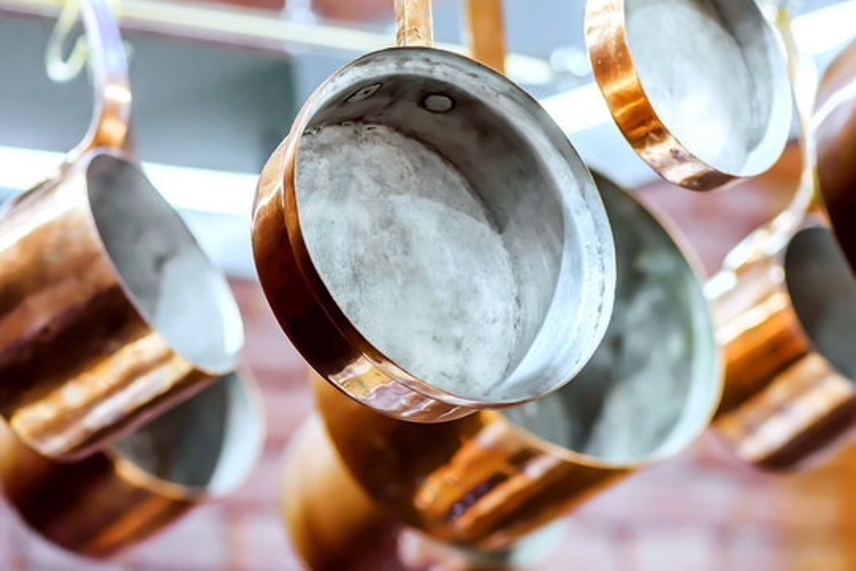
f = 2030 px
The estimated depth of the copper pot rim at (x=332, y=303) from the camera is 0.915 m.
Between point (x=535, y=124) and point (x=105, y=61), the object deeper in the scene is point (x=105, y=61).
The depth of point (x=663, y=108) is 1.023 m.
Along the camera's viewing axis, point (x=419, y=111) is 1.016 m out.
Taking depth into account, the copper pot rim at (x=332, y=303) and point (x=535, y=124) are 0.163 m apart.
